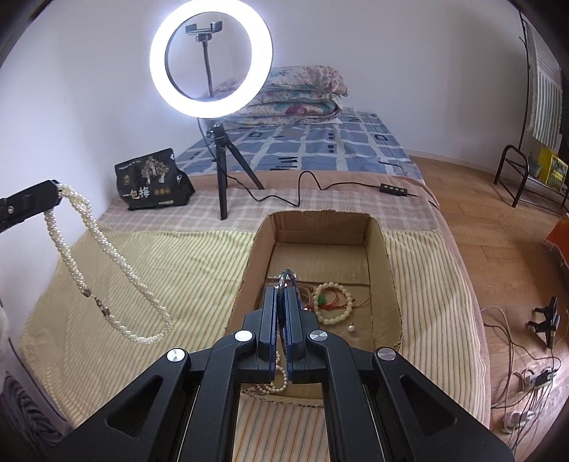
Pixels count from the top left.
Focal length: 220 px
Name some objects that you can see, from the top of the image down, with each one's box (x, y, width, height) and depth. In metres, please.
1. black plastic bag: [115, 149, 80, 61], 0.493 m
2. black inline remote control: [379, 183, 29, 13], 0.459 m
3. cardboard box: [227, 211, 175, 187], 0.339 m

